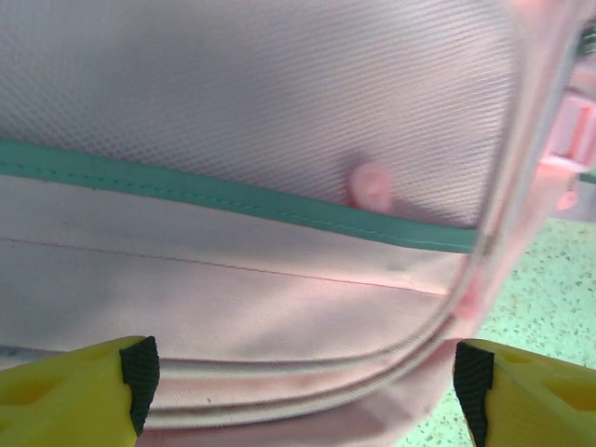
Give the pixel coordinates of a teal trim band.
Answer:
[234,196]

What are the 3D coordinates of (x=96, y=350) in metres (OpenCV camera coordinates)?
(-0.046, 0.029, 0.081)

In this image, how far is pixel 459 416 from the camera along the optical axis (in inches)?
8.82

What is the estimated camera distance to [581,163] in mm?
163

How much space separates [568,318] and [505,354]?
0.211m

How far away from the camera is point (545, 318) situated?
23.2 cm

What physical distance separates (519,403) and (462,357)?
2.3 cm

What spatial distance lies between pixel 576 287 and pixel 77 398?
0.925 feet

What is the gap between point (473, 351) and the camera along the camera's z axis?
8.3 centimetres

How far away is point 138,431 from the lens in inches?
3.37

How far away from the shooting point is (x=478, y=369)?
8.1 cm

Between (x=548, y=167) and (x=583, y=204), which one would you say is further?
(x=583, y=204)

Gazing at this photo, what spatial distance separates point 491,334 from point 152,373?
0.674ft

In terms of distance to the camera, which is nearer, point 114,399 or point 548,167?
point 114,399

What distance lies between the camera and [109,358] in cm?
7.6

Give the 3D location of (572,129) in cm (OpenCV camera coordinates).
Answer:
(12.4, -4.2, 16.2)

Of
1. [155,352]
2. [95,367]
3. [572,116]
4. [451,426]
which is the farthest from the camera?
[451,426]

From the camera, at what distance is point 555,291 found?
232 millimetres
